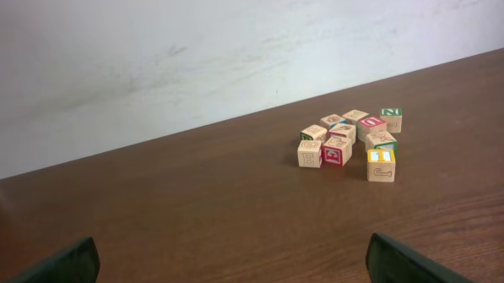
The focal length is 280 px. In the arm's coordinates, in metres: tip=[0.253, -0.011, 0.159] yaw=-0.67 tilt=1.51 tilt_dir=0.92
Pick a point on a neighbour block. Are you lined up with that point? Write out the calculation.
Neighbour block: pixel (381, 156)
Going straight down, the gripper lands: below the picture
Offset right in the picture ≈ 0.157 m
Offset up in the picture ≈ 0.229 m
Picture right, in the arm's axes = (cos(yaw), sin(yaw)) = (cos(-0.67), sin(-0.67)) = (0.784, -0.621)
Picture up, in the arm's axes = (-sin(yaw), cos(yaw)) = (0.621, 0.784)
Move = offset right × picture right + offset up × picture up = 0.157 × (0.784, -0.621) + 0.229 × (0.621, 0.784) = (0.265, 0.082) m
Target = tip + move = (0.253, -0.011) + (0.265, 0.082) = (0.518, 0.071) m
Length of the move = √(0.265² + 0.082²) = 0.277 m
Lined up (within 0.02 m)? 0.277 ≥ 0.02, so no
